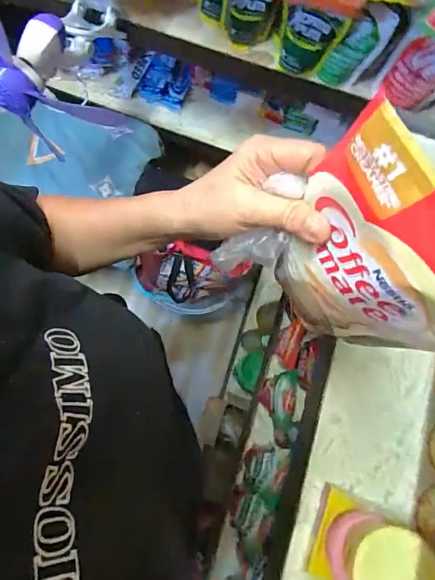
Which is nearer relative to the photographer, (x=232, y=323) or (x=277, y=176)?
(x=277, y=176)

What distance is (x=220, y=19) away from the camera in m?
0.61

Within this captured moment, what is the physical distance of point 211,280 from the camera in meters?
0.95

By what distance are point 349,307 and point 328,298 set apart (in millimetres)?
18

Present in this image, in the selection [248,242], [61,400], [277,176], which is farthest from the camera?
[248,242]

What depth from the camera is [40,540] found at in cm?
21.4

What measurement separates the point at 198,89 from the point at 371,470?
789mm

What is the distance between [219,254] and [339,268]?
0.08 metres

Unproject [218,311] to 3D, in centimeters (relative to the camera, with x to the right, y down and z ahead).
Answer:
(-0.4, 5.3, 134.7)

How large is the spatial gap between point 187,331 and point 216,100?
724 millimetres

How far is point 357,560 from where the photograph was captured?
479 mm

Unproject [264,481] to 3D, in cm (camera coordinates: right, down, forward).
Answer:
(6.4, 28.9, 75.4)

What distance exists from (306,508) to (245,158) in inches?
17.39

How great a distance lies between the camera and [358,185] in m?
0.21

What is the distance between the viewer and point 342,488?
568mm

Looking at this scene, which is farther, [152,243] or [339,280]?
[152,243]

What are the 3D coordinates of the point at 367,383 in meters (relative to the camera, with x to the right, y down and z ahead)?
(0.178, 0.105, 0.586)

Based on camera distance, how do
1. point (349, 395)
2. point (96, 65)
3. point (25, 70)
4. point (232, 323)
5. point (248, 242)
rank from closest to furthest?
point (248, 242), point (25, 70), point (349, 395), point (96, 65), point (232, 323)

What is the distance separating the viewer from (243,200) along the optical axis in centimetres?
26.9

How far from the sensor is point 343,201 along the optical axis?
0.746ft

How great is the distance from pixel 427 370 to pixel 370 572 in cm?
23.2

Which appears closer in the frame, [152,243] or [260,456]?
[152,243]

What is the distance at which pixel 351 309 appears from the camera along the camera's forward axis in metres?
0.27
